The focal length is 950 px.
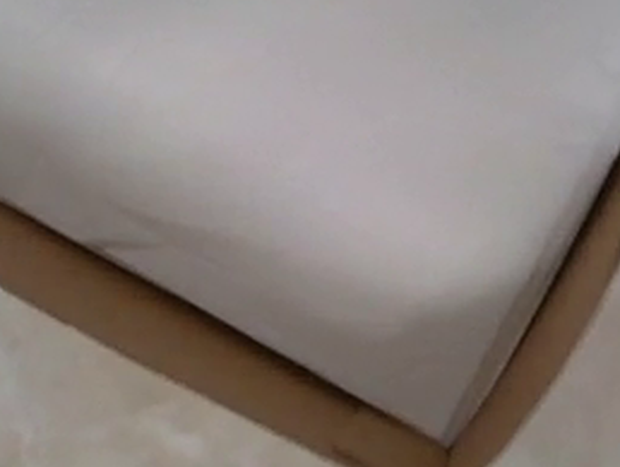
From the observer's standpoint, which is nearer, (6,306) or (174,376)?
(174,376)

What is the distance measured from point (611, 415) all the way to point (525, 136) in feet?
0.216

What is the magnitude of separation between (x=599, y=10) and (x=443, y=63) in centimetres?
3.0

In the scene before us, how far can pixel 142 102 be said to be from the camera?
0.643 ft

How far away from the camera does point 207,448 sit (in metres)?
0.220

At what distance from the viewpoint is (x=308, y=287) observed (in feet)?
0.618

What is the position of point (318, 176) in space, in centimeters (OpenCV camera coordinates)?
(0.2, -1.1, 18.8)

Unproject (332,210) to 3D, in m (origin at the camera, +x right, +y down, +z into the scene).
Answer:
(0.005, -0.005, 0.187)

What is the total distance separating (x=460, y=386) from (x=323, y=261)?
3.6 cm

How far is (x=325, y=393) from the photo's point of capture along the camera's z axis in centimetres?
18.6

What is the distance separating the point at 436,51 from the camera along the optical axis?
7.19 inches

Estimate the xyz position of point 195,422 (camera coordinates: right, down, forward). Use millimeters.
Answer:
(-27, 44, 221)

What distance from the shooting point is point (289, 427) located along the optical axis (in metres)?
0.162

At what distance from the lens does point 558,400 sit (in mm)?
203

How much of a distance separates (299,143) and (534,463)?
8.6cm

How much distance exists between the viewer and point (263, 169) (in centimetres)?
19.0

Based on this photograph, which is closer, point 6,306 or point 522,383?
point 522,383

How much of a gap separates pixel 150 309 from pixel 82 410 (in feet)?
0.169

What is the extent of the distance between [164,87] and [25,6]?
0.037 metres

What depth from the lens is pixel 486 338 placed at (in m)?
0.182
